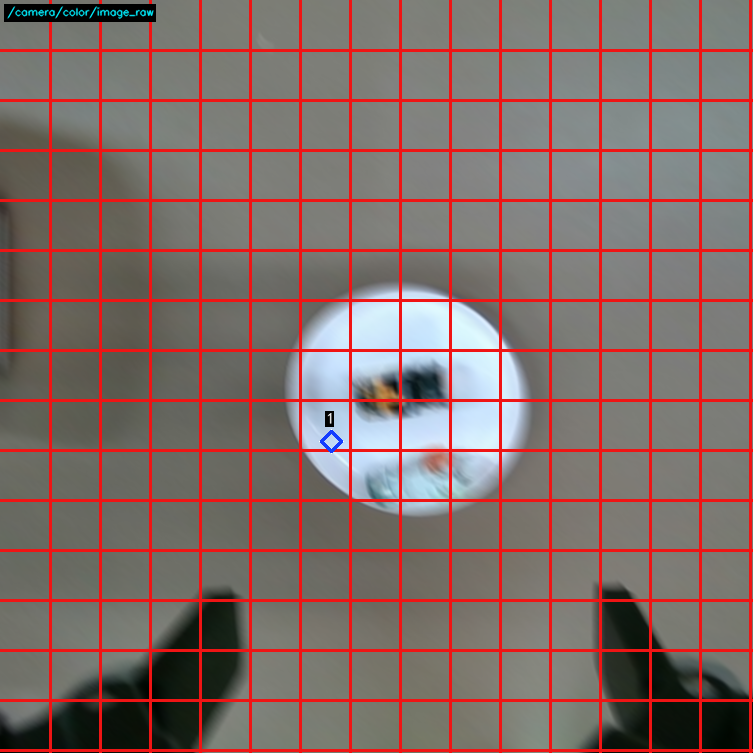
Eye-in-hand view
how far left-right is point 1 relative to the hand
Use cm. left by 9.0cm
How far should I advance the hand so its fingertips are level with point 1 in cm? 33.4cm
